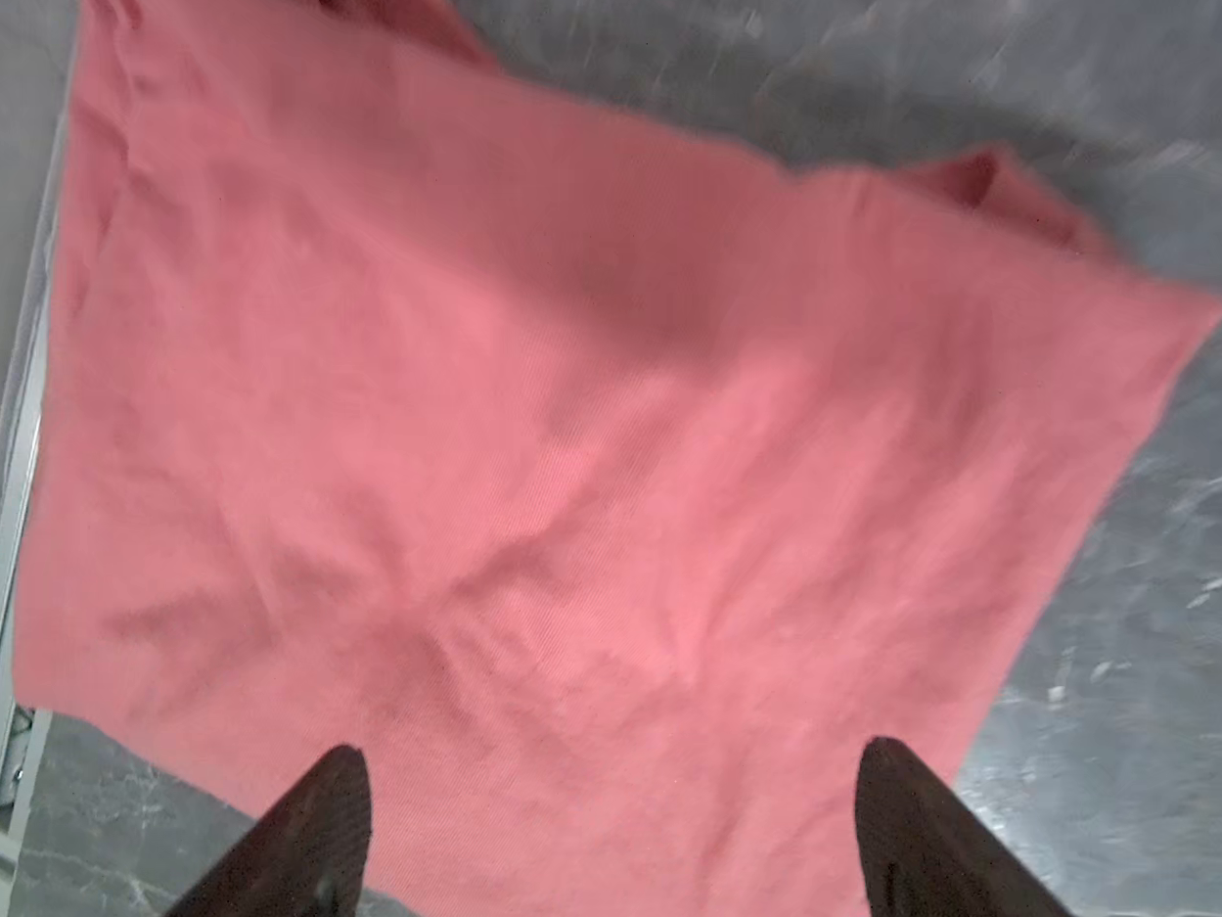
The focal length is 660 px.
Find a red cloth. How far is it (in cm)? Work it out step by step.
Location: (585, 457)
Endpoints: (54, 271), (1011, 658)
Apparent span = sqrt((1011 - 54)^2 + (658 - 271)^2) = 1032 px
True span ≈ 26.2 cm
Distance = focal length * true span / apparent span = 660 * 26.2 / 1032 = 16.8 cm
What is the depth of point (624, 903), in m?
0.188
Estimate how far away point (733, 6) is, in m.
0.156
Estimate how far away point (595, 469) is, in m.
0.155
